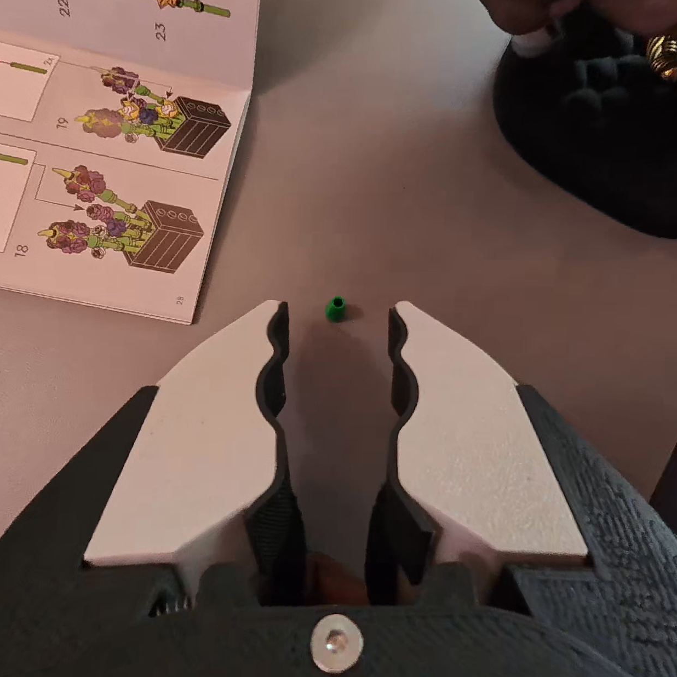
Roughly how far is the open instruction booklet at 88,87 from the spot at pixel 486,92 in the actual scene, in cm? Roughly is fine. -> 17 centimetres
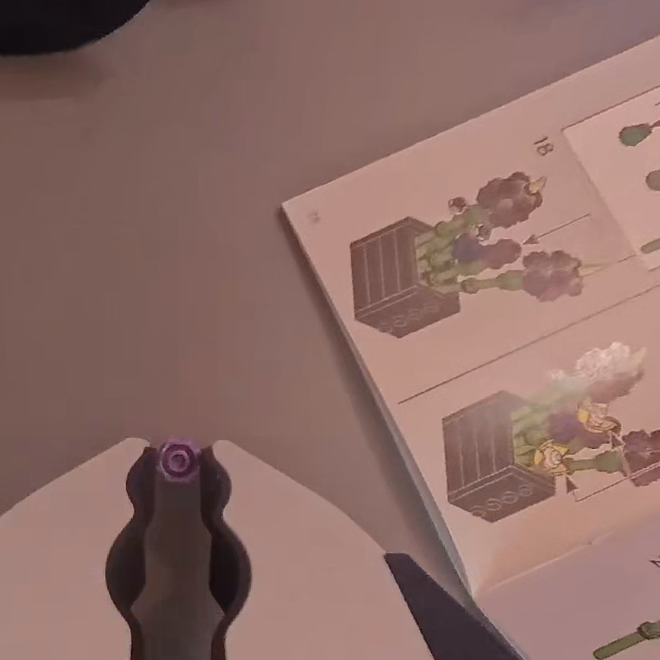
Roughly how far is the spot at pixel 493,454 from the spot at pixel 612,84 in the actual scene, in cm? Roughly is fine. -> 9 centimetres
